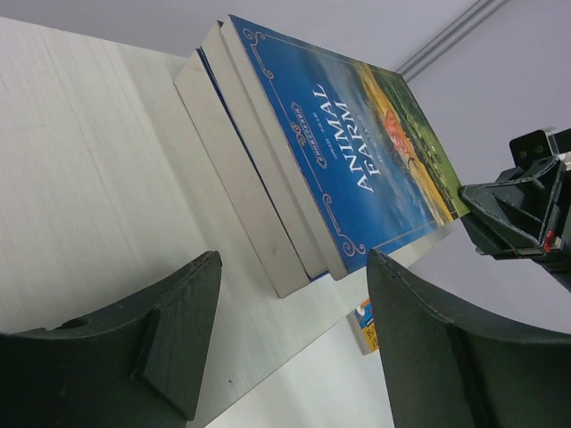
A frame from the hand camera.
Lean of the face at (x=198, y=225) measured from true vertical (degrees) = 90
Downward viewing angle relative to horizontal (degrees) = 38
